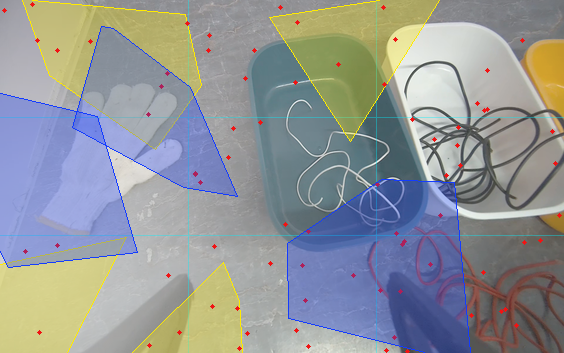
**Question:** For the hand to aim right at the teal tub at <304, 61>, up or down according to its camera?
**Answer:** Up.

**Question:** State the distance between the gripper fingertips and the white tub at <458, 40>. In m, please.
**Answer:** Around 0.384 m.

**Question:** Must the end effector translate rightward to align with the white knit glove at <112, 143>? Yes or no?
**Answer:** No.

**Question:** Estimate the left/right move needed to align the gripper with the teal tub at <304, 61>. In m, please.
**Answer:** 0.032 m to the right.

